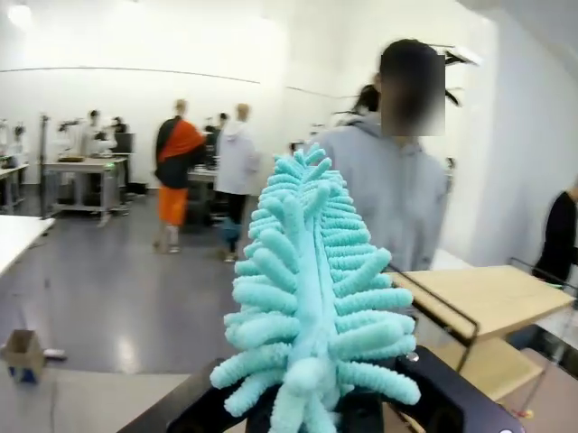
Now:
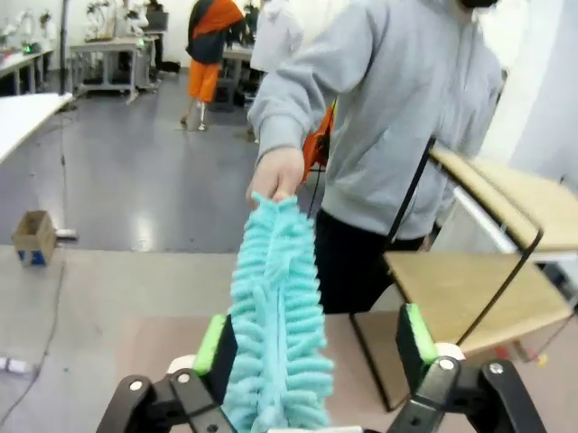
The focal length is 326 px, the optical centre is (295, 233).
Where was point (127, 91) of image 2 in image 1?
[100, 213]
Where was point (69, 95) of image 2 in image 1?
[52, 219]
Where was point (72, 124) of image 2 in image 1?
[48, 243]
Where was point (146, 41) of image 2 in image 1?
[115, 162]
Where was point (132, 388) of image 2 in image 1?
on the gripper
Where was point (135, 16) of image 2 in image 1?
[104, 137]
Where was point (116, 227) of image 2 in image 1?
[101, 351]
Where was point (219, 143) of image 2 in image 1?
[193, 265]
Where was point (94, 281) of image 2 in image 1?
[85, 403]
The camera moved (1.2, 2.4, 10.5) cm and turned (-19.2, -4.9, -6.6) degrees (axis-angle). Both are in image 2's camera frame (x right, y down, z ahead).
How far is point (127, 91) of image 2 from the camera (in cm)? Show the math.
Match in image 1: (100, 213)
Lens distortion: too large to triangulate
Depth: about 384.8 cm
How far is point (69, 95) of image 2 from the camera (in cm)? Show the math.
Match in image 1: (52, 219)
Lens distortion: too large to triangulate
Depth: about 125.2 cm
